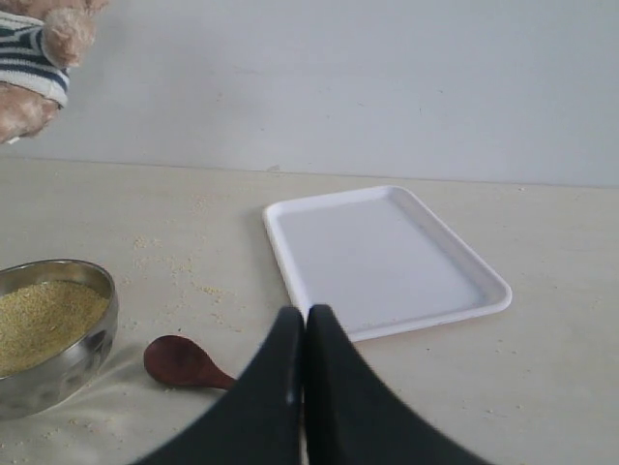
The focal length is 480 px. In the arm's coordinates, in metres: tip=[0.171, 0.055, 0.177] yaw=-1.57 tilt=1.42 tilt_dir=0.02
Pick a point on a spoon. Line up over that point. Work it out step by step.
Spoon: at (179, 361)
Where the gripper would land: below the picture
Offset right in the picture ≈ -0.111 m
Offset up in the picture ≈ 0.181 m
Picture right, in the arm's axes = (cos(yaw), sin(yaw)) = (cos(-1.57), sin(-1.57)) = (0.001, -1.000)
Picture up, in the arm's axes = (-sin(yaw), cos(yaw)) = (1.000, 0.001)
Move = offset right × picture right + offset up × picture up = -0.111 × (0.001, -1.000) + 0.181 × (1.000, 0.001) = (0.181, 0.111) m
Target = tip + move = (0.171, 0.055) + (0.181, 0.111) = (0.352, 0.166) m
Distance to move = √(0.181² + 0.111²) = 0.212 m
Lined up to begin with (within 0.02 m)? 0.212 ≥ 0.02, so no
